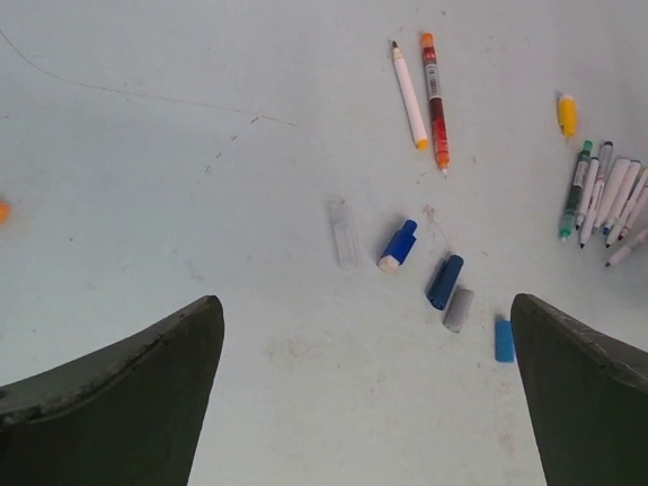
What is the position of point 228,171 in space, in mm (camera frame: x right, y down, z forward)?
(-55, -42, 293)

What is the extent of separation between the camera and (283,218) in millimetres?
300

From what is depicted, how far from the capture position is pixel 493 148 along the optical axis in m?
0.394

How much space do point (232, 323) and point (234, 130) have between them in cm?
11.6

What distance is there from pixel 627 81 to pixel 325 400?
19.53 inches

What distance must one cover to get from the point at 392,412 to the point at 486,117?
25.3cm

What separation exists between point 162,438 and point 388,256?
21.8cm

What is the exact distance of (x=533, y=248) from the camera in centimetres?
38.6

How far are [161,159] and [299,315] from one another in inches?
4.60

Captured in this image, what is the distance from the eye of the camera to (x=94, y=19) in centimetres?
28.4

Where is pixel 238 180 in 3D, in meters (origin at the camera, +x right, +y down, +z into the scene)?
(-0.050, -0.037, 0.295)

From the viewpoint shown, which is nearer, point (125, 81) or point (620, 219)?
point (125, 81)

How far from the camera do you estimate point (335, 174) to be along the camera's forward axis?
0.324 m

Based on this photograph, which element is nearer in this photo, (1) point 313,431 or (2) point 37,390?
(2) point 37,390

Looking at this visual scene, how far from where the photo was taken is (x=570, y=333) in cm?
10.3

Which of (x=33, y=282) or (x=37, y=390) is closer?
(x=37, y=390)

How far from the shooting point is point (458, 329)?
0.327 meters

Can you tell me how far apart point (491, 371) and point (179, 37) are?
0.302 metres

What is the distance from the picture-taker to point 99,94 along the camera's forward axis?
0.275 meters

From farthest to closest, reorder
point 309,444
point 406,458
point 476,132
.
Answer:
point 476,132 > point 406,458 > point 309,444

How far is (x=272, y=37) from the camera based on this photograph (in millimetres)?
330

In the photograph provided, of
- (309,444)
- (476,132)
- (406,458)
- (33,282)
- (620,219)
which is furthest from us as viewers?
(620,219)

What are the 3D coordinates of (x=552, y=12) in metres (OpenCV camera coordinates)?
(0.239, -0.240, 0.482)
